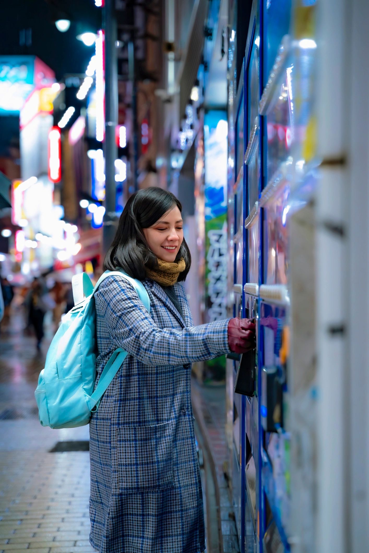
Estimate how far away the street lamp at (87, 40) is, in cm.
709.0
